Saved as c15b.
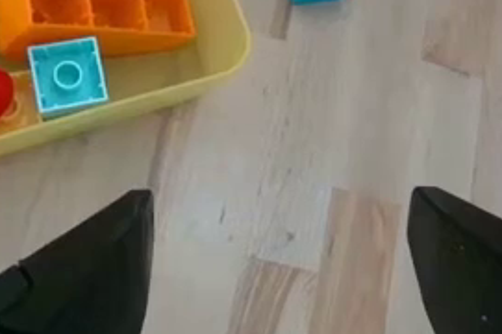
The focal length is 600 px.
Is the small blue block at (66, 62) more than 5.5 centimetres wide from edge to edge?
no
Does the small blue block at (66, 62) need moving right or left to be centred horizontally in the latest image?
right
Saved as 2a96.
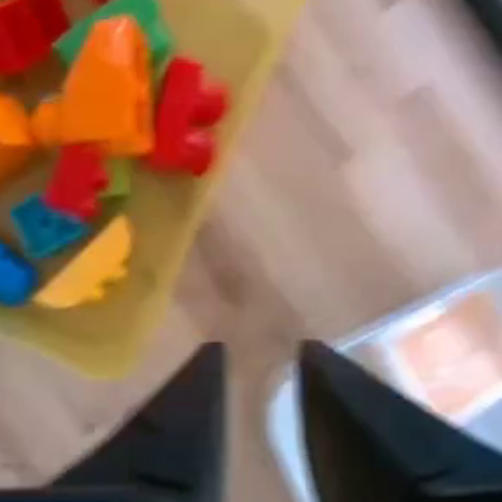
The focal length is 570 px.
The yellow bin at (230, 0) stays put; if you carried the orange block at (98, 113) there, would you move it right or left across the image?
right
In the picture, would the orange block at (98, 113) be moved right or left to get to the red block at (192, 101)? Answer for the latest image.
right
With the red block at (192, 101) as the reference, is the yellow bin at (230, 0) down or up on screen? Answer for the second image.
up
